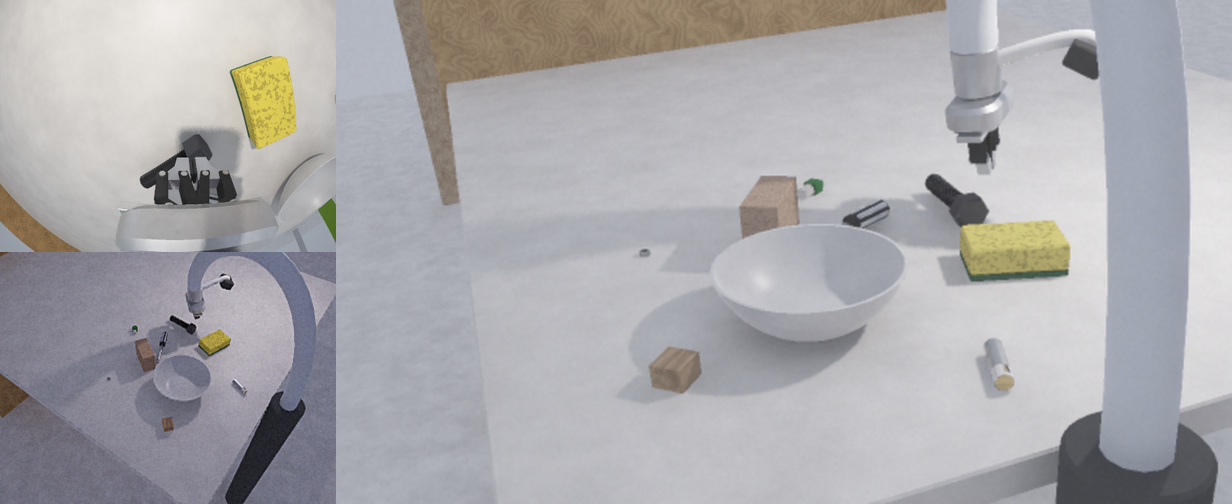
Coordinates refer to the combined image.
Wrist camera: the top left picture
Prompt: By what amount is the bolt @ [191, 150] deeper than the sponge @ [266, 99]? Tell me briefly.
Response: Looks like 3.2 cm.

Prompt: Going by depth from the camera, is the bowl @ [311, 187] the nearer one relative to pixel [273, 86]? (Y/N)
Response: N

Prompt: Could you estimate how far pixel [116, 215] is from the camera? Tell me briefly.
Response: 27.1 cm, roughly.

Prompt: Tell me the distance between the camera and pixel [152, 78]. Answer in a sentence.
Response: It's 15.2 cm away.

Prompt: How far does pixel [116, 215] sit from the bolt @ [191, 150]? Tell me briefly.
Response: Straight line: 24.5 cm.

